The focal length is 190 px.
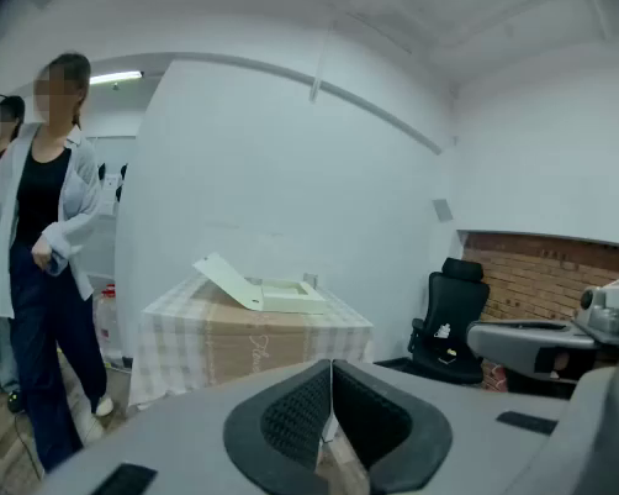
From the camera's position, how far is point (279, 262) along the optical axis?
3.740 feet

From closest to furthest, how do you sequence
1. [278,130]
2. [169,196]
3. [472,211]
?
1. [169,196]
2. [278,130]
3. [472,211]

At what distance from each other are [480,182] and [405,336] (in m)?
1.55

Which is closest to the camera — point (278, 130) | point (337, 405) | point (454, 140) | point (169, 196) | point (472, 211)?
point (337, 405)

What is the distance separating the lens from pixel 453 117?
1468 mm

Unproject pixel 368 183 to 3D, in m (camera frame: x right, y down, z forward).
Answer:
(0.409, -0.466, 1.271)

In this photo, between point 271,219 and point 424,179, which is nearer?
point 271,219

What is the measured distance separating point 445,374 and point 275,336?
3.526 ft

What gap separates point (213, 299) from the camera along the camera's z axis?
2.158ft

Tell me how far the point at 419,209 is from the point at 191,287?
1.68 metres

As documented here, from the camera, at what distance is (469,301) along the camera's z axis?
1.13 meters

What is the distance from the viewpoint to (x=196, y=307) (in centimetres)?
55.2

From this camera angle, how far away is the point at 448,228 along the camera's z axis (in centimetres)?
141.9

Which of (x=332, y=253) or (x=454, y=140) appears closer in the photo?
(x=332, y=253)

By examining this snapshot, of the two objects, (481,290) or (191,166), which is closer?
(191,166)

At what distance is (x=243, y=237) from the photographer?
1.08 meters

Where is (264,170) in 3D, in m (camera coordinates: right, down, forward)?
(-0.270, -0.459, 1.085)

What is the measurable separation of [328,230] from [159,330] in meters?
1.02

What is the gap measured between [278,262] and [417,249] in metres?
1.16

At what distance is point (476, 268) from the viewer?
1.16 meters

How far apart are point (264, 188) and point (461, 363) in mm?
1723

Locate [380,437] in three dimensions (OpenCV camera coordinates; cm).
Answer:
(2.8, 7.8, 5.0)

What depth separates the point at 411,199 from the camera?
1390 millimetres
